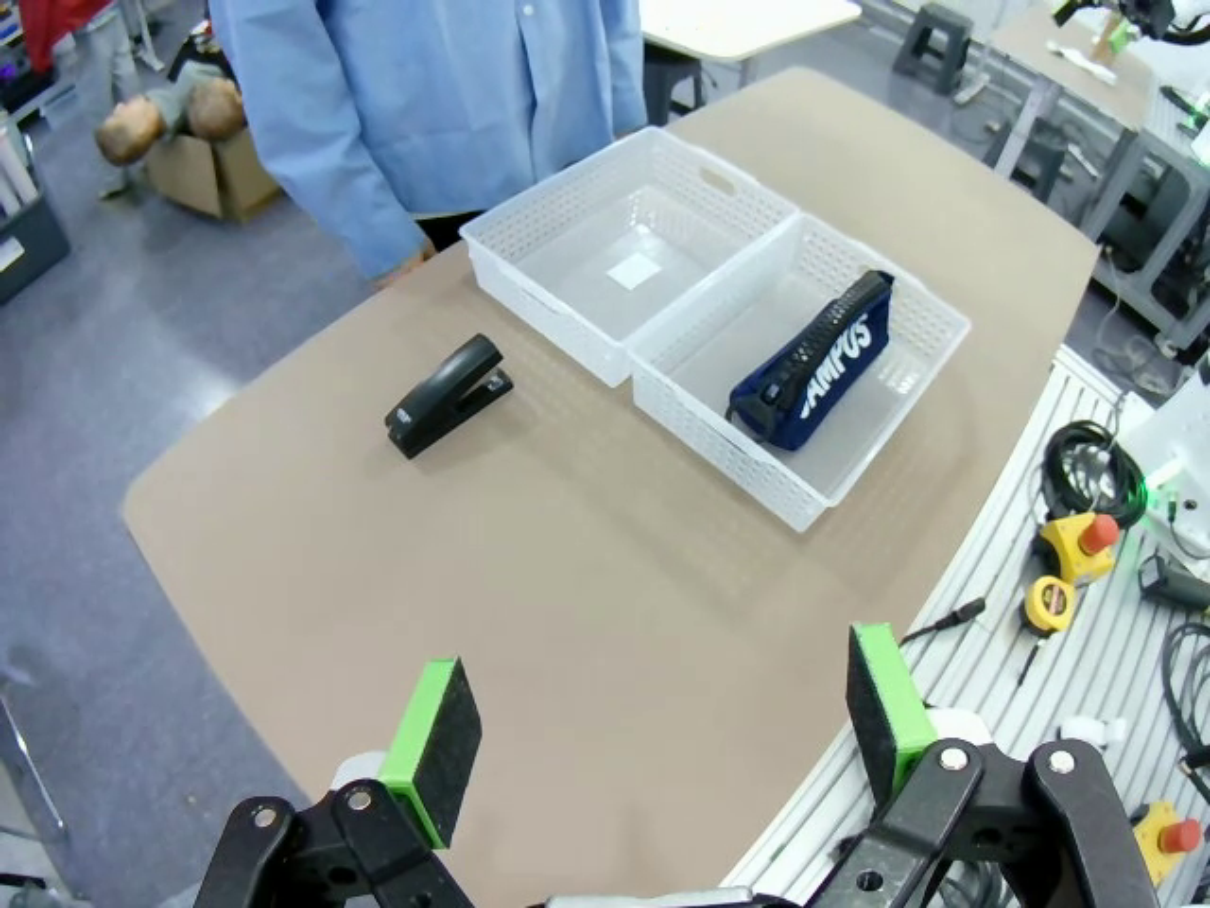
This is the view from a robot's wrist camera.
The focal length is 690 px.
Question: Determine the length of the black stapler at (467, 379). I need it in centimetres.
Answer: approx. 11.5 centimeters

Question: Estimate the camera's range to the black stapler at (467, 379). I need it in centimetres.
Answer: approx. 56.5 centimeters

